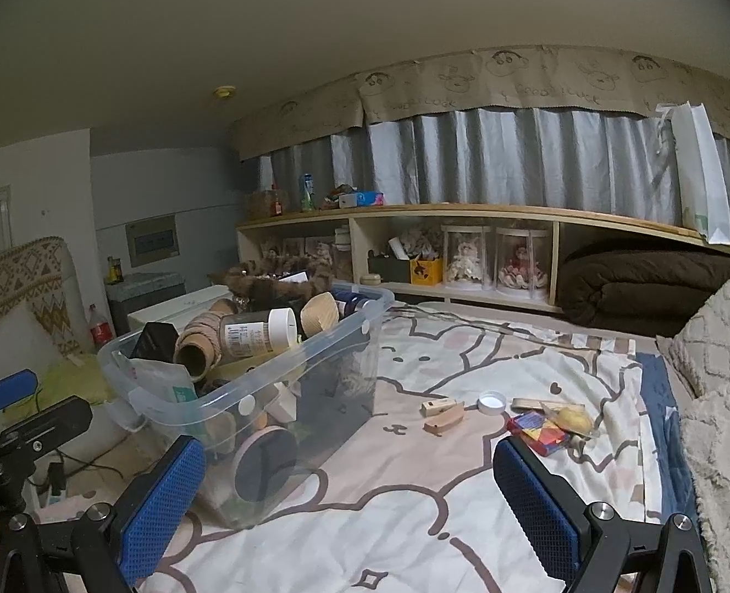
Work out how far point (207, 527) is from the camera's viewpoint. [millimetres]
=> 298 millimetres
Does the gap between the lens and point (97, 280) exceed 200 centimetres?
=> No
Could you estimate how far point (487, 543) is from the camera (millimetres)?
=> 269 millimetres
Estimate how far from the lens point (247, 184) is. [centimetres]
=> 244.2 centimetres
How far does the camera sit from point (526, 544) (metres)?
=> 0.255 metres
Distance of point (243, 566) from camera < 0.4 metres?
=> Yes
